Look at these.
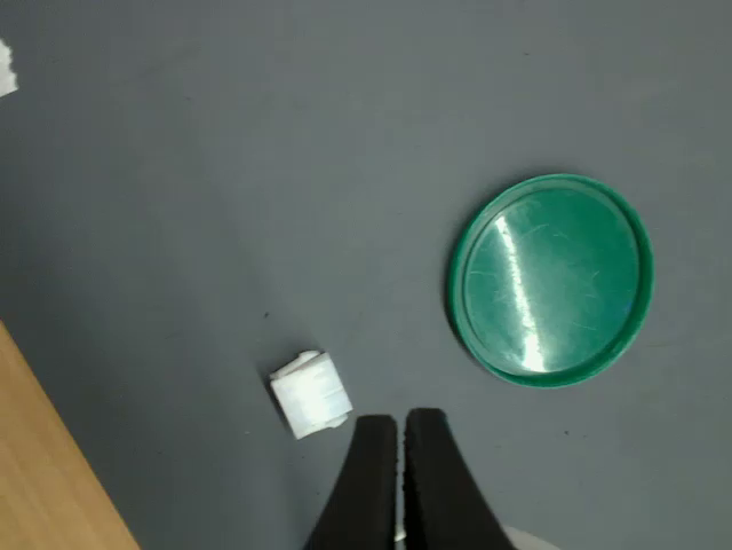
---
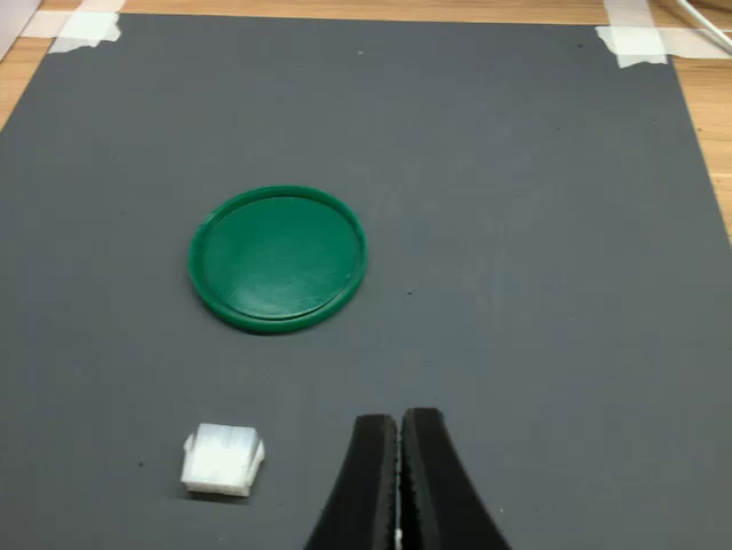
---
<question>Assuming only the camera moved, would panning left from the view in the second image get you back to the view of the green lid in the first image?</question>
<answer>Yes</answer>
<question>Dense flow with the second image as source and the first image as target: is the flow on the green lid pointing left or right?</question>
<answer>Right</answer>
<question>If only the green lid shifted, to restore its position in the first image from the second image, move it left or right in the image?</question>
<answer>Right</answer>
